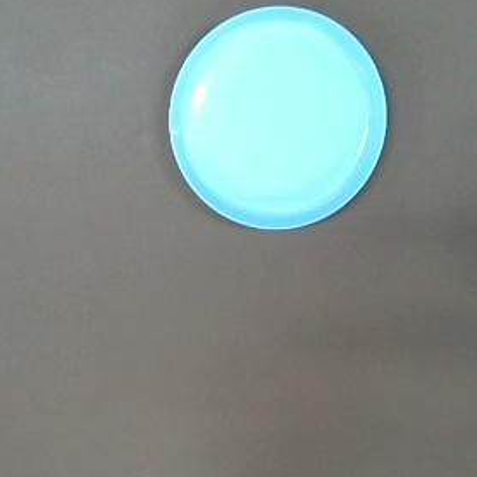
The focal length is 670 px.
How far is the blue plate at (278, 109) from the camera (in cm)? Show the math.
Actual size: about 18.4 cm
Opposite edges: (278, 7), (278, 228)
Size in the image = 228 - 7 = 221 px
Distance = focal length * actual size / size in the image = 670 * 18.4 / 221 = 55.8 cm
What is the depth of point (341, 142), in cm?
58.3
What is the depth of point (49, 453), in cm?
67.4
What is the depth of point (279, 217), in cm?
59.4
